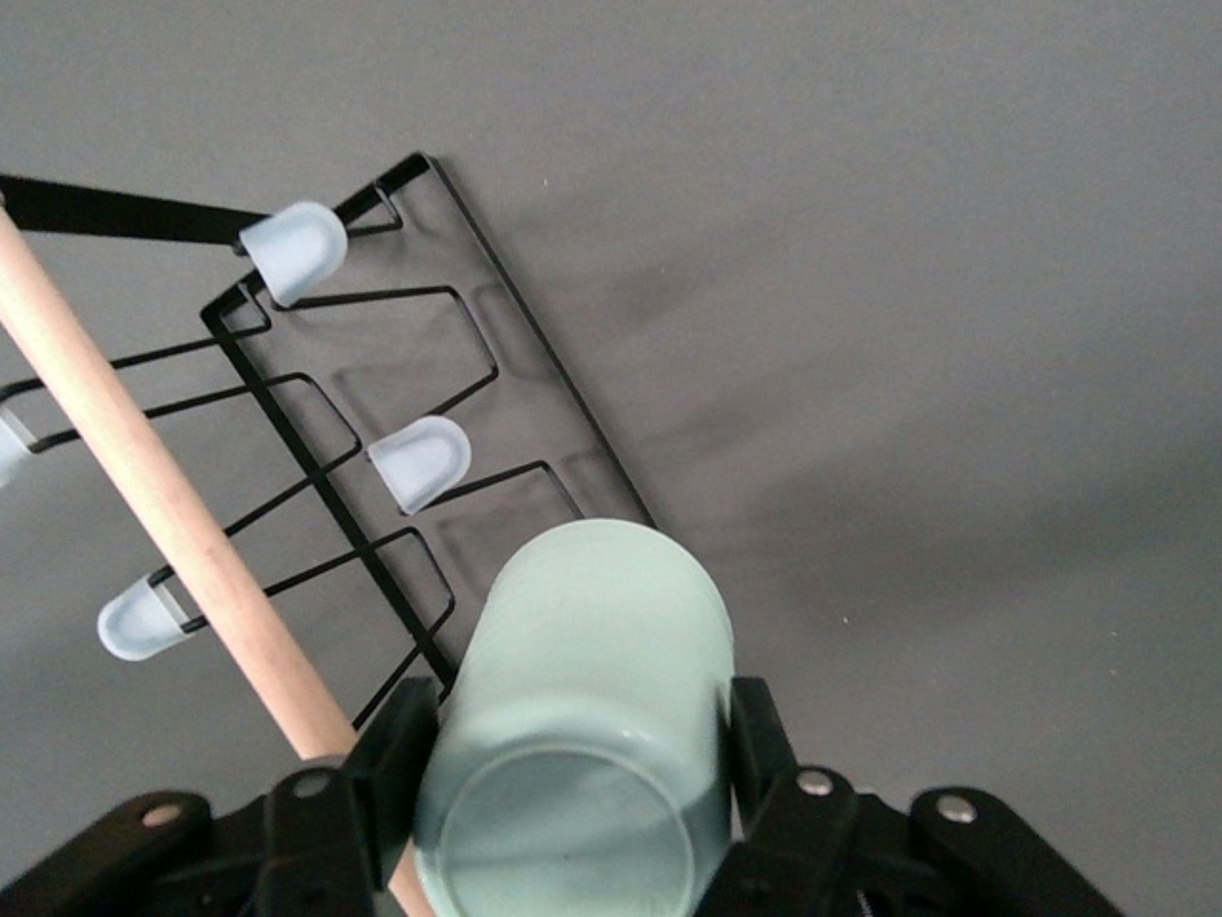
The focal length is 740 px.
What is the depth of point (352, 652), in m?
0.380
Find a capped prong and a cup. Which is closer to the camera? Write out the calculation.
Capped prong: pixel (417, 463), depth ≈ 19.2 cm
Cup: pixel (583, 688), depth ≈ 12.9 cm
Compare the depths: 12.9 < 19.2
Answer: cup
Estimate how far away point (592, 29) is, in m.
0.308
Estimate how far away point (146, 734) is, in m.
0.402
